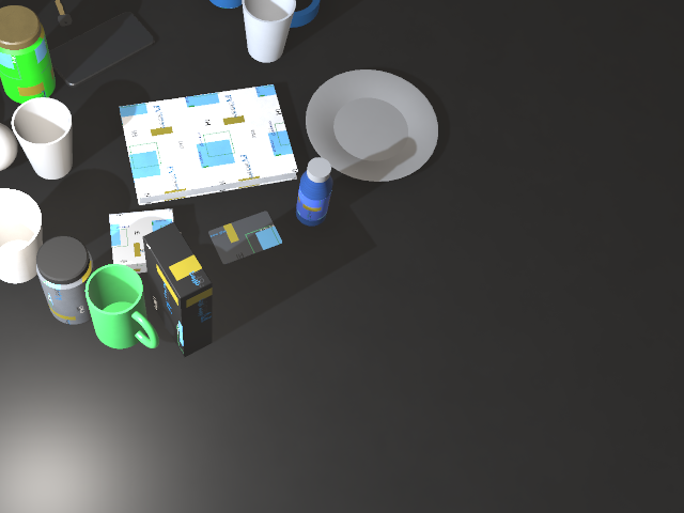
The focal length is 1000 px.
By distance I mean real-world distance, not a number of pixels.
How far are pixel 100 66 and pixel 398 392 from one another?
2.058 feet

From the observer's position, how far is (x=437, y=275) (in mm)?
1344

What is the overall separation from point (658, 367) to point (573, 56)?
515mm

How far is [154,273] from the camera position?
115.9cm

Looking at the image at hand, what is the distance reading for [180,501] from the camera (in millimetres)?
1170

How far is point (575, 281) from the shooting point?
136.5 cm

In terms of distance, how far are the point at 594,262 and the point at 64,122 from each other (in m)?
0.741

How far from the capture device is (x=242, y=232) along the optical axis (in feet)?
4.389

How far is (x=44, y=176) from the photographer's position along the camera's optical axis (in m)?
1.335

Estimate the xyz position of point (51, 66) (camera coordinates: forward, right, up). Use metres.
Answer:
(1.370, -0.397, 0.260)

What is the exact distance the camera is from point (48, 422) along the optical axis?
47.02 inches

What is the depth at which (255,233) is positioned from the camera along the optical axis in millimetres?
1340

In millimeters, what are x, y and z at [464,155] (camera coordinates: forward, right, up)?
(1437, 177, 146)

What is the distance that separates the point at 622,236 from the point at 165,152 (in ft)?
2.134

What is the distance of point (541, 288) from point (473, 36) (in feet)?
1.413

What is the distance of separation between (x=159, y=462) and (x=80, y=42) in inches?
24.68

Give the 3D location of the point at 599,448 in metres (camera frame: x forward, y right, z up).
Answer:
(1.260, 0.327, -0.244)

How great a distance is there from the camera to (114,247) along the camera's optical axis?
4.184ft
